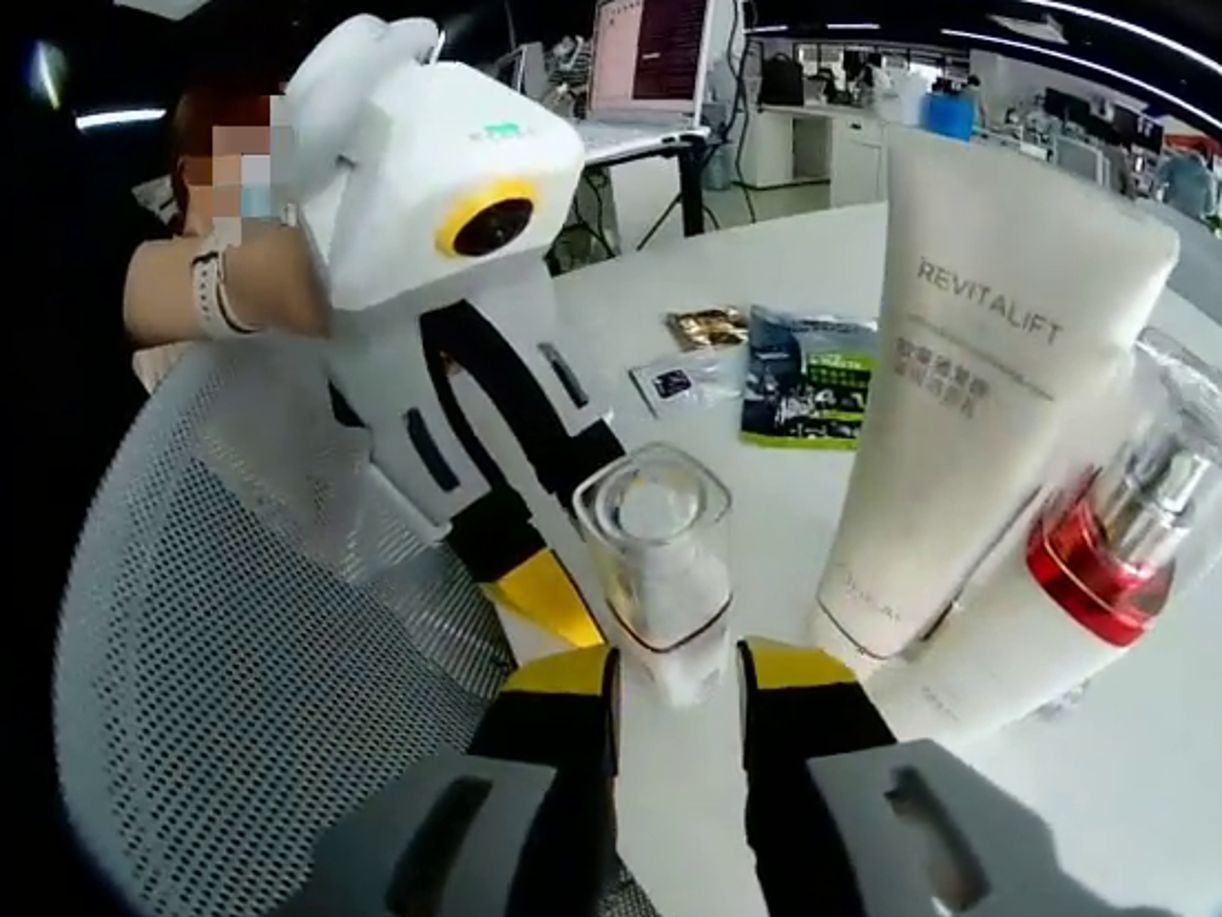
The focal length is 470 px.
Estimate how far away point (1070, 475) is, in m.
0.069
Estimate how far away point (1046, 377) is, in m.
0.066
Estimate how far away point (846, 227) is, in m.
0.564
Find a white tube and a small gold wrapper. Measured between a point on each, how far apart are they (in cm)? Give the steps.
White tube: pixel (1023, 282), depth ~ 6.4 cm
Small gold wrapper: pixel (713, 326), depth ~ 37.2 cm
Gap in the image plane ~ 7.0 cm
Depth gap = 37.2 - 6.4 = 30.8 cm
Total distance = sqrt(gap in the image plane**2 + depth gap**2) = sqrt(7.0**2 + 30.8**2) = 31.6 cm
